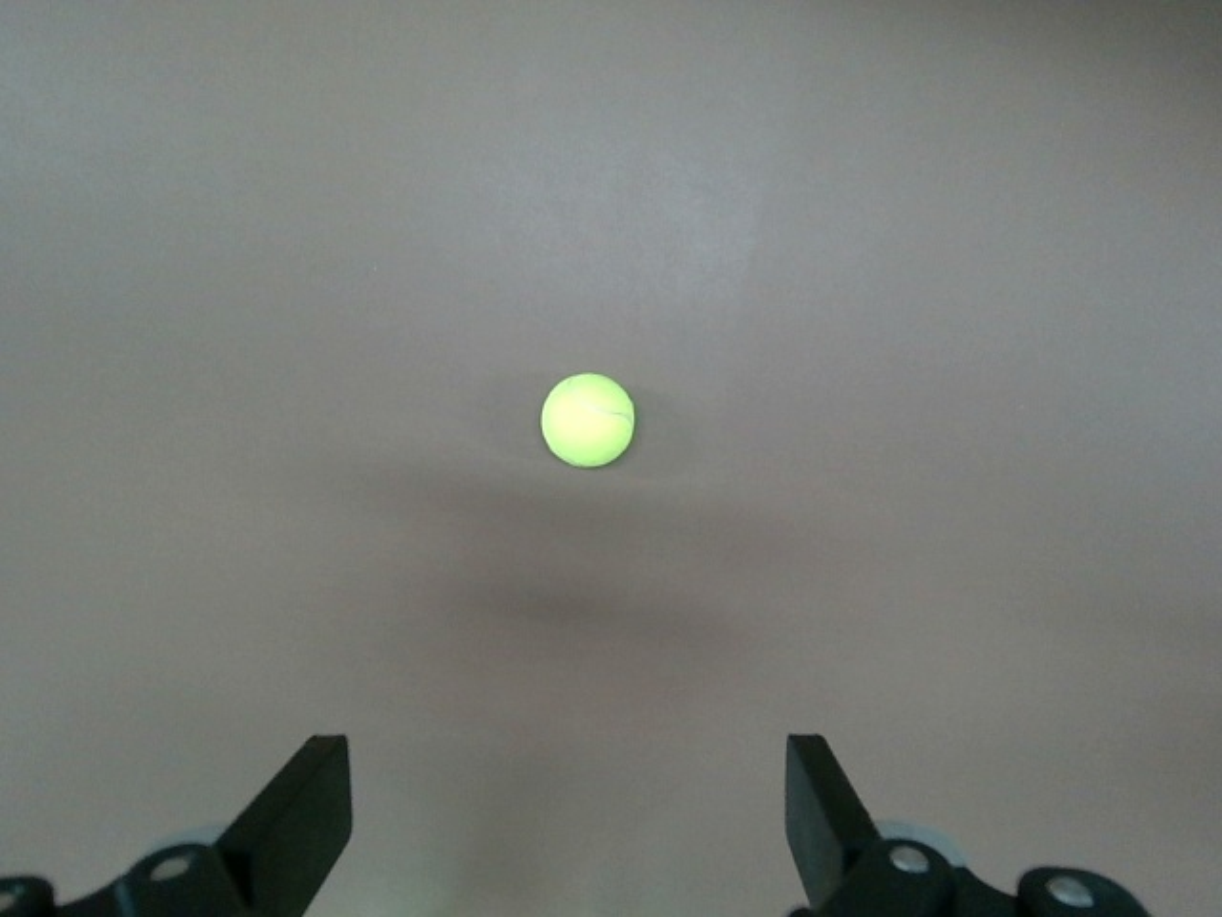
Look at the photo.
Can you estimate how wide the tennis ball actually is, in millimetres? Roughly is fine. About 66 mm.
